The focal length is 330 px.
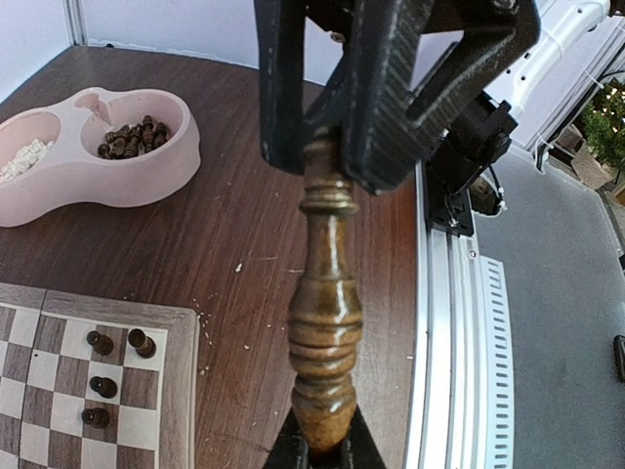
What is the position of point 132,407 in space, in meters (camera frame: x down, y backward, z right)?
(0.121, -0.195, -0.140)

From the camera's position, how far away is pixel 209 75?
0.47 m

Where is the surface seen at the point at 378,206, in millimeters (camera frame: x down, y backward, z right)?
(-45, -389, 68)

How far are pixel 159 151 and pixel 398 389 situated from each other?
0.32 m

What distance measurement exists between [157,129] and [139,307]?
22.6 cm

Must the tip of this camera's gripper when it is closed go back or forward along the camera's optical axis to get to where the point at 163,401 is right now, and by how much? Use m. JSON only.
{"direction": "forward", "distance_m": 0.112}

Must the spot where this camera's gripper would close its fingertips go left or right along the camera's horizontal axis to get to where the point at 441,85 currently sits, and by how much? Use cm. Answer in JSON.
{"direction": "right", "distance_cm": 2.8}

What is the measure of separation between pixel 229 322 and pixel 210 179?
6.64 inches

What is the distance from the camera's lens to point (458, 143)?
14.84 inches

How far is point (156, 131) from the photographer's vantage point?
13.61 inches

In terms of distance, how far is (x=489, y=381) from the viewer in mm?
295

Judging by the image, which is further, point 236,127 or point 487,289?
point 236,127

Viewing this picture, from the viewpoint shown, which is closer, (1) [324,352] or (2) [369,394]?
(1) [324,352]

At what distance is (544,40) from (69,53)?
782 mm

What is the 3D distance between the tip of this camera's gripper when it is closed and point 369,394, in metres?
0.20

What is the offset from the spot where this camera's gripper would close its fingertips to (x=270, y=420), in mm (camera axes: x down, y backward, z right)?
(90, -145, -43)

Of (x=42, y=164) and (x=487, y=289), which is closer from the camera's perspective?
(x=42, y=164)

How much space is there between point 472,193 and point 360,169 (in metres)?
0.44

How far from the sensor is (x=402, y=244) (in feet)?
1.20

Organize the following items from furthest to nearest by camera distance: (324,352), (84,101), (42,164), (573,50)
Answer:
(573,50)
(84,101)
(42,164)
(324,352)

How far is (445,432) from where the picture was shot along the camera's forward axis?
0.26 m

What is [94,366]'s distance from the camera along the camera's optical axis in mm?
201

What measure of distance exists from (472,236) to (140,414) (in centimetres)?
40.9

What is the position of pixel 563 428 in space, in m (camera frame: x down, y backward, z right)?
(0.221, -0.278, 0.291)

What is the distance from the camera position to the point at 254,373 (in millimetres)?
256

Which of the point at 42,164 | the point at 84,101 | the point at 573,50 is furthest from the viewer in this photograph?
the point at 573,50

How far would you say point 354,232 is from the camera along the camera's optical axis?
0.36 meters
